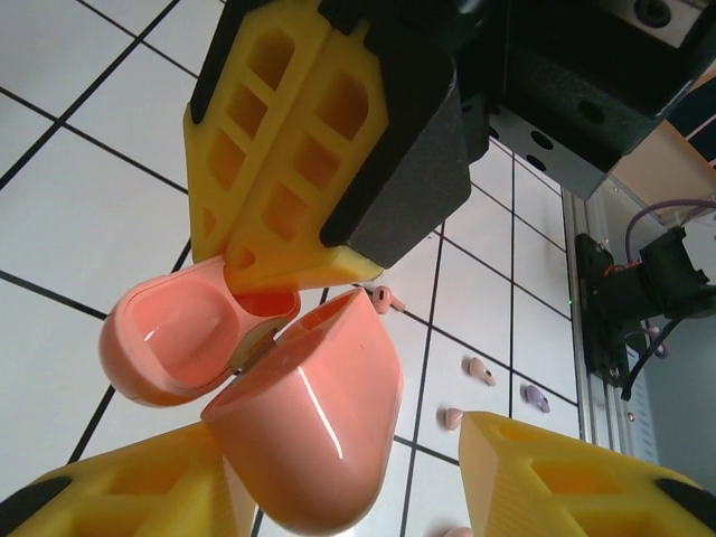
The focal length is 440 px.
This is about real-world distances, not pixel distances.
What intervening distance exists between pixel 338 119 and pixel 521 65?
1.67 inches

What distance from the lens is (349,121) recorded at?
8.5cm

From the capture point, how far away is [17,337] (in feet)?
0.709

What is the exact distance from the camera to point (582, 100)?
89mm

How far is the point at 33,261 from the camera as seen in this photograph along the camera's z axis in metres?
0.232

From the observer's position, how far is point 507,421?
0.085m

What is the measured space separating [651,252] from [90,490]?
1.765 feet

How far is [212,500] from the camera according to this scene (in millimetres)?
66

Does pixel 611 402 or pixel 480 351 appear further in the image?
pixel 611 402

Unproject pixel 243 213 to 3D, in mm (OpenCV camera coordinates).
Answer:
(-24, -12, 95)

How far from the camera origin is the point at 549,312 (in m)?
0.484

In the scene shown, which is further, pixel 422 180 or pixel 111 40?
pixel 111 40

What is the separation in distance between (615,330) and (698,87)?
382mm

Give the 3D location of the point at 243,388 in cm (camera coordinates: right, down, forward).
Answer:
(-1.9, 1.9, 7.3)

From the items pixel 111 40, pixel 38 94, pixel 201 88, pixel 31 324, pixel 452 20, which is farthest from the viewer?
pixel 111 40

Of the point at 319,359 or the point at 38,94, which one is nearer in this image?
the point at 319,359

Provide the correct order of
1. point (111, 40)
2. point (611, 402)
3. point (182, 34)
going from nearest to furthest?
point (111, 40)
point (182, 34)
point (611, 402)

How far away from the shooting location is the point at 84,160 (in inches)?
10.53

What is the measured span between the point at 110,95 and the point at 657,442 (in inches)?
24.98

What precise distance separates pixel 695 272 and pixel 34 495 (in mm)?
519

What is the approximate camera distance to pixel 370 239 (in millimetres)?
91

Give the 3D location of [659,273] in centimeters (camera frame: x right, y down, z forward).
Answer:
(31.6, 0.3, 45.5)

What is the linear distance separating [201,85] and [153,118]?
0.244m
